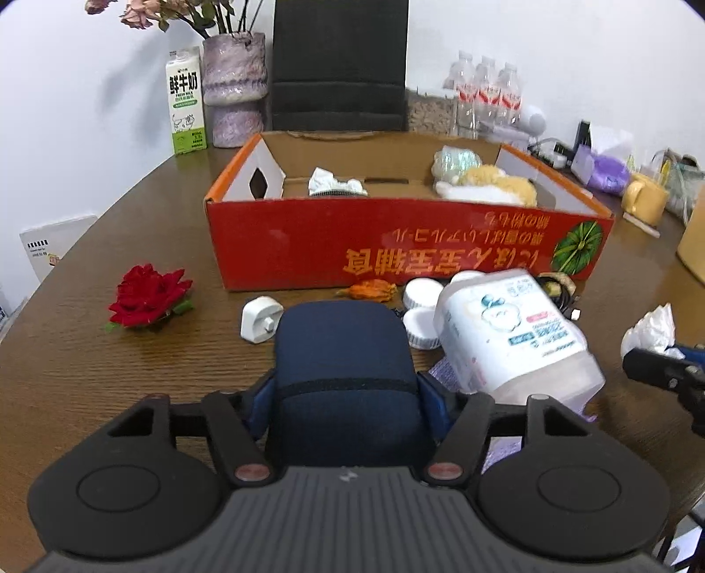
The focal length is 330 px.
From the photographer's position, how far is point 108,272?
0.25 metres

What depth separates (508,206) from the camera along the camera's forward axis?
0.20 m

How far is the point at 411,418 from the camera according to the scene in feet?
0.38

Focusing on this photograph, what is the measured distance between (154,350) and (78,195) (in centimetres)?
87.6

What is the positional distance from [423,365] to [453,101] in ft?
1.94

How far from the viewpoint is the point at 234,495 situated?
0.05 meters

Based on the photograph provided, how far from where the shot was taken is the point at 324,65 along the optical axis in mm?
498

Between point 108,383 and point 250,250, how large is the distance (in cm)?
12.7

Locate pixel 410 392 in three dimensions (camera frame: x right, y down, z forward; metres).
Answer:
(0.024, 0.038, 0.124)

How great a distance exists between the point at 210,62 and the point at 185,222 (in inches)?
15.33

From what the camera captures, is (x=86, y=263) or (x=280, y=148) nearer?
(x=86, y=263)

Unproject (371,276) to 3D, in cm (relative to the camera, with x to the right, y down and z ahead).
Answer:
(1.5, -1.3, 22.7)

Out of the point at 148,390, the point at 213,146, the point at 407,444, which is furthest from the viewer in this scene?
the point at 213,146

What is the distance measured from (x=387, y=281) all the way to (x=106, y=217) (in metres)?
0.38

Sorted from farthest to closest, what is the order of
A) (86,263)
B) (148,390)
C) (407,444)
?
(86,263)
(148,390)
(407,444)

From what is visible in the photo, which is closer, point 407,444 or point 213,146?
point 407,444

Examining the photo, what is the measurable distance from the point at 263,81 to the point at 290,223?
518mm

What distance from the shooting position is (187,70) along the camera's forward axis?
475 mm

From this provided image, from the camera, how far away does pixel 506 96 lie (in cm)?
59.2

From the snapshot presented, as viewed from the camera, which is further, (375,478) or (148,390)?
(148,390)

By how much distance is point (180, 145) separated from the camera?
564 millimetres

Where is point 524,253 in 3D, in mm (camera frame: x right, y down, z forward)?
(134, -32, 227)

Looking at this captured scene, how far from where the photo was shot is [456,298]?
15.4 cm
